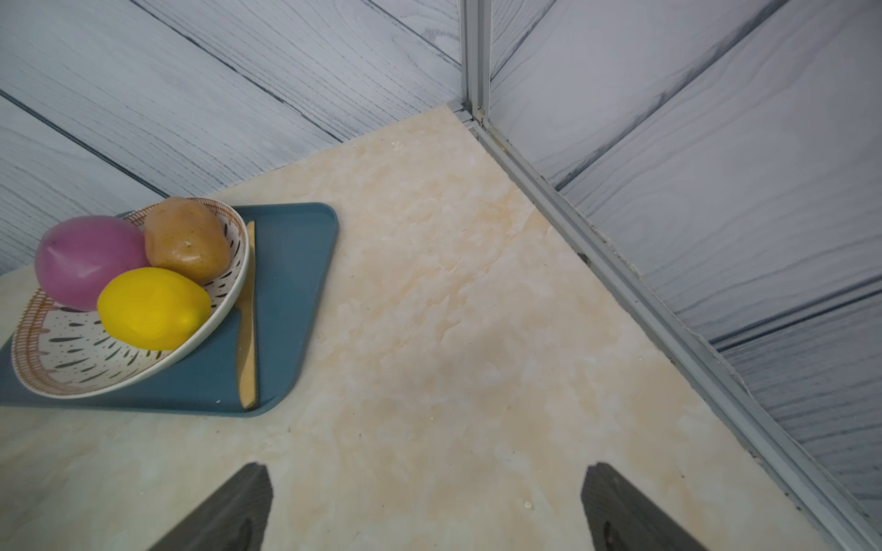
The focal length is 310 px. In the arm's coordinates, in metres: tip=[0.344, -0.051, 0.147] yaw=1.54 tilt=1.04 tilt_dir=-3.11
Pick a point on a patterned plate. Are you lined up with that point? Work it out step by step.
Patterned plate: at (78, 360)
Where the gripper would land, going straight down: (462, 484)
Error right in the picture ≈ -0.327 m
Error up in the picture ≈ 0.085 m
Picture right, in the arm's axes = (cos(yaw), sin(yaw)) = (cos(1.54), sin(1.54)) = (0.031, 1.000)
Picture up, in the arm's axes = (-sin(yaw), cos(yaw)) = (-1.000, 0.031)
Move = error right * picture right + error up * picture up = -0.327 * (0.031, 1.000) + 0.085 * (-1.000, 0.031) = (-0.095, -0.324) m
Target = tip + move = (0.344, -0.051) + (-0.095, -0.324) = (0.249, -0.375) m
Distance to move = sqrt((-0.095)^2 + (-0.324)^2) = 0.338 m
Lined up (within 0.02 m)? 0.338 >= 0.02, so no
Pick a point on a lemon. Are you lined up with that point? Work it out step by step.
Lemon: at (154, 306)
Where the gripper would land, going straight down: (462, 484)
Error right in the picture ≈ -0.227 m
Error up in the picture ≈ 0.107 m
Picture right, in the arm's axes = (cos(yaw), sin(yaw)) = (cos(1.54), sin(1.54)) = (0.031, 1.000)
Picture up, in the arm's axes = (-sin(yaw), cos(yaw)) = (-1.000, 0.031)
Move = error right * picture right + error up * picture up = -0.227 * (0.031, 1.000) + 0.107 * (-1.000, 0.031) = (-0.114, -0.224) m
Target = tip + move = (0.344, -0.051) + (-0.114, -0.224) = (0.230, -0.275) m
Distance to move = sqrt((-0.114)^2 + (-0.224)^2) = 0.251 m
Lined up (within 0.02 m)? 0.251 >= 0.02, so no
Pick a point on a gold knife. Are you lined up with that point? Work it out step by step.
Gold knife: at (246, 343)
Where the gripper would land, going straight down: (462, 484)
Error right in the picture ≈ -0.184 m
Error up in the picture ≈ 0.099 m
Picture right, in the arm's axes = (cos(yaw), sin(yaw)) = (cos(1.54), sin(1.54)) = (0.031, 1.000)
Picture up, in the arm's axes = (-sin(yaw), cos(yaw)) = (-1.000, 0.031)
Move = error right * picture right + error up * picture up = -0.184 * (0.031, 1.000) + 0.099 * (-1.000, 0.031) = (-0.105, -0.181) m
Target = tip + move = (0.344, -0.051) + (-0.105, -0.181) = (0.239, -0.232) m
Distance to move = sqrt((-0.105)^2 + (-0.181)^2) = 0.209 m
Lined up (within 0.02 m)? 0.209 >= 0.02, so no
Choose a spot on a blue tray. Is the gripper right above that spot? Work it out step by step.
Blue tray: at (295, 230)
Where the gripper would land, going straight down: (462, 484)
Error right in the picture ≈ -0.176 m
Error up in the picture ≈ 0.228 m
Picture right, in the arm's axes = (cos(yaw), sin(yaw)) = (cos(1.54), sin(1.54)) = (0.031, 1.000)
Picture up, in the arm's axes = (-sin(yaw), cos(yaw)) = (-1.000, 0.031)
Move = error right * picture right + error up * picture up = -0.176 * (0.031, 1.000) + 0.228 * (-1.000, 0.031) = (-0.233, -0.169) m
Target = tip + move = (0.344, -0.051) + (-0.233, -0.169) = (0.111, -0.220) m
Distance to move = sqrt((-0.233)^2 + (-0.169)^2) = 0.288 m
Lined up (within 0.02 m)? 0.288 >= 0.02, so no
